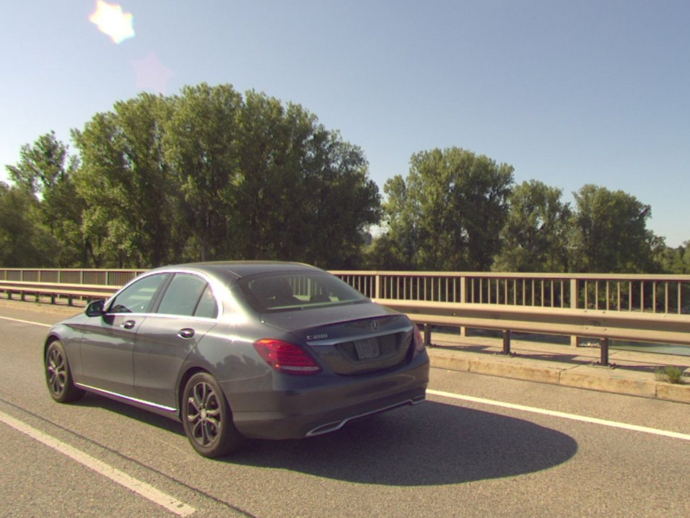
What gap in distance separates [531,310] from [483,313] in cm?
72

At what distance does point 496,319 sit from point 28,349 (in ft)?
25.6

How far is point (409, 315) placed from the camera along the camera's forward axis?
14.5ft

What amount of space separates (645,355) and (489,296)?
2575 mm

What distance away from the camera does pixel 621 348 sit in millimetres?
7792

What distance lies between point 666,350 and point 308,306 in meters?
5.38

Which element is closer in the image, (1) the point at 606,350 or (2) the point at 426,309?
(2) the point at 426,309

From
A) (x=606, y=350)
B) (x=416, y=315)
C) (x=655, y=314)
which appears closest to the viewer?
(x=416, y=315)

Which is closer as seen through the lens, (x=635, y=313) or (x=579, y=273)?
(x=635, y=313)

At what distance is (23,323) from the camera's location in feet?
50.0

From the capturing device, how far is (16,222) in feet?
275

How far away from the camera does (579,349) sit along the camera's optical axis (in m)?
7.93

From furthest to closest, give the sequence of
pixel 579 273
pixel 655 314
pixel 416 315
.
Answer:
pixel 579 273 → pixel 655 314 → pixel 416 315

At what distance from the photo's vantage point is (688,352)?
7326 mm

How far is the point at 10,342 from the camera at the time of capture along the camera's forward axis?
38.1 ft

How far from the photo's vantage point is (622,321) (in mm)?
6473

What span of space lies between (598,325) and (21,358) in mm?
8276

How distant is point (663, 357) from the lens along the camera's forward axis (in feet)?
23.6

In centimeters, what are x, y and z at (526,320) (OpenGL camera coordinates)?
(221, -72, -727)

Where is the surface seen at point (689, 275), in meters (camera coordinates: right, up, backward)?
(4.23, -0.20, -7.16)

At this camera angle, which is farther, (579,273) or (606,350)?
(579,273)

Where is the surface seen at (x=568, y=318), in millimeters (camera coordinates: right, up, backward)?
(2599, -668, -6896)

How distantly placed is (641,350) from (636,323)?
60.1 inches
